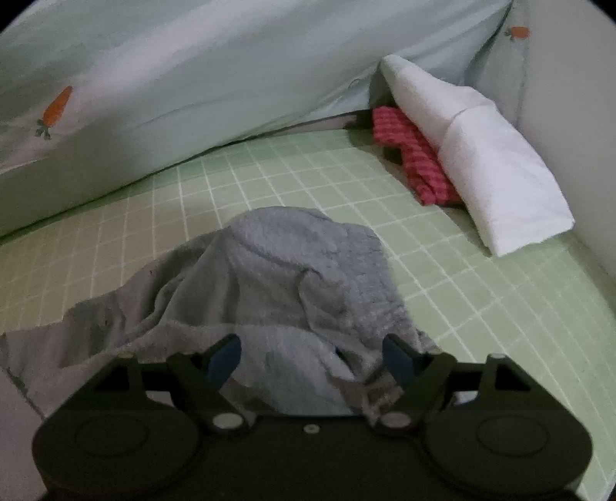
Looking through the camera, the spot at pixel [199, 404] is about 6.0 centimetres away.
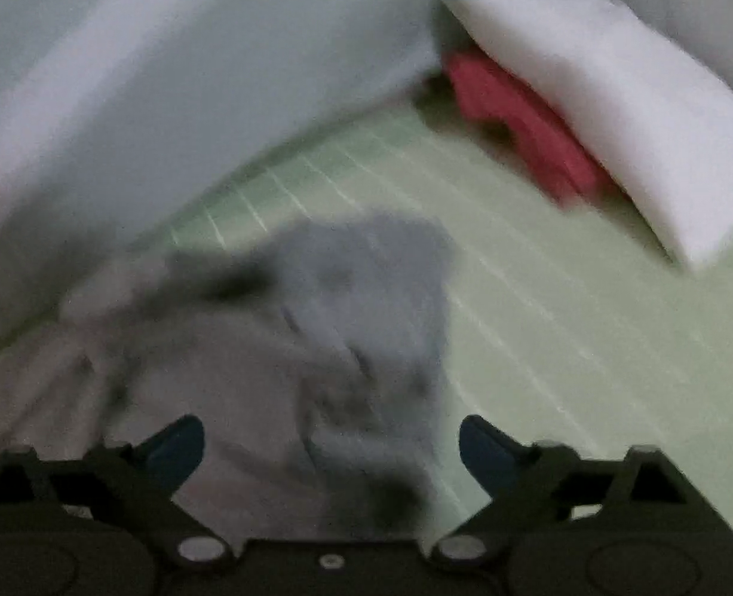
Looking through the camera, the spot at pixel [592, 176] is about 30.6 centimetres away.
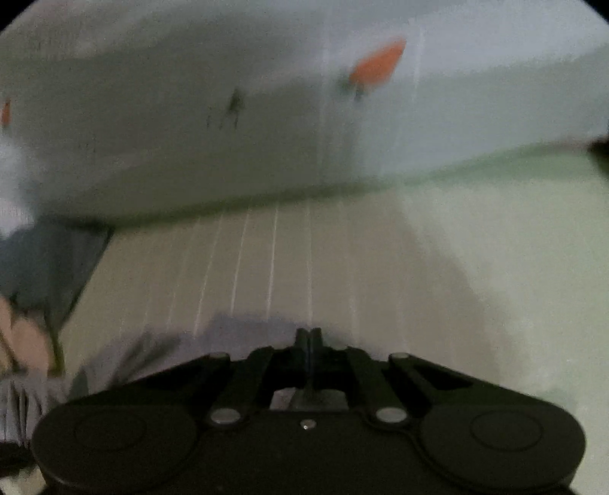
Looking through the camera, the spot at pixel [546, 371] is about 15.8 centimetres away.
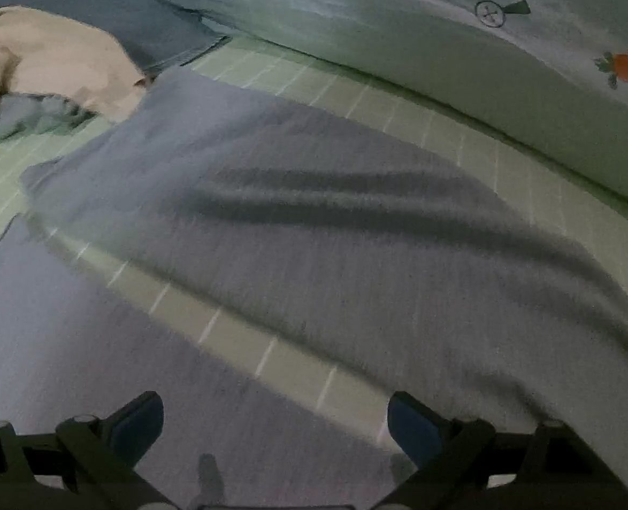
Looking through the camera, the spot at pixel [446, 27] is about 34.1 centimetres away.
